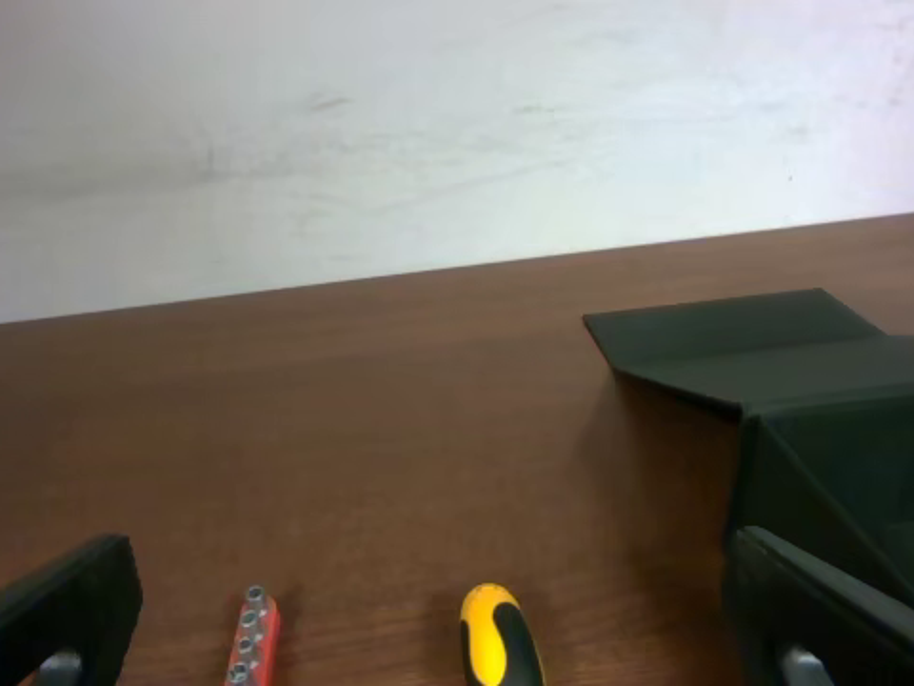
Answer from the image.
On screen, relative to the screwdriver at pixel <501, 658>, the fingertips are higher.
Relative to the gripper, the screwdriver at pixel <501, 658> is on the right.
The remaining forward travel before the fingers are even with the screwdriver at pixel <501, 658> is 8.6 centimeters.
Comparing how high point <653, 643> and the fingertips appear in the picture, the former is lower.
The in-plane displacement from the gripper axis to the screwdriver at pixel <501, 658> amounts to 2.6 centimeters to the right and 13.7 centimeters down.
